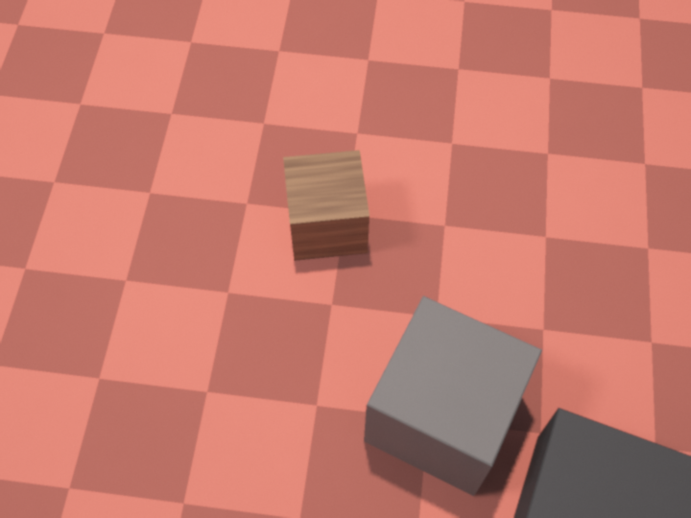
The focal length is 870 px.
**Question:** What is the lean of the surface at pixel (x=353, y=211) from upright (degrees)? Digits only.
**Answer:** 90

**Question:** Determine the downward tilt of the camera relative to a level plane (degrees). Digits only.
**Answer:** 63

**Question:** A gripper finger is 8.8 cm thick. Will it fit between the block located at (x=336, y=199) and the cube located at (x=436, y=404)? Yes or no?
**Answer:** No.

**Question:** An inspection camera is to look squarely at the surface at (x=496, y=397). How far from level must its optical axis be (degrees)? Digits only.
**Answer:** 90

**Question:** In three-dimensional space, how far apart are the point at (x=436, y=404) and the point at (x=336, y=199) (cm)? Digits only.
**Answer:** 9.4

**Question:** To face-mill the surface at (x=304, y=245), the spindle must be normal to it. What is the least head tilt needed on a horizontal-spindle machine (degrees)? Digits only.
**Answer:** 0

